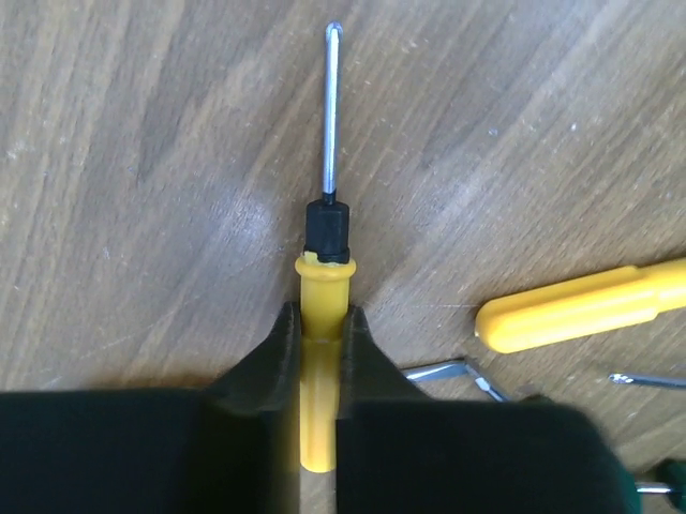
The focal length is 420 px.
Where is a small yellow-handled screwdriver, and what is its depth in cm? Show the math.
Pixel: (623, 297)
Edges: (576, 278), (589, 334)
Span in pixels = sqrt((589 - 576)**2 + (334 - 278)**2) = 57 px
True span ~ 1.9 cm
Depth = focal length * true span / span in pixels = 420 * 1.9 / 57 = 14.0 cm
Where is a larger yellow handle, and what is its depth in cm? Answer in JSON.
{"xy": [325, 283], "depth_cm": 12.8}
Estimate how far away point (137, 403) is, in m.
0.04
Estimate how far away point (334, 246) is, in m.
0.13
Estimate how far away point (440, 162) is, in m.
0.13
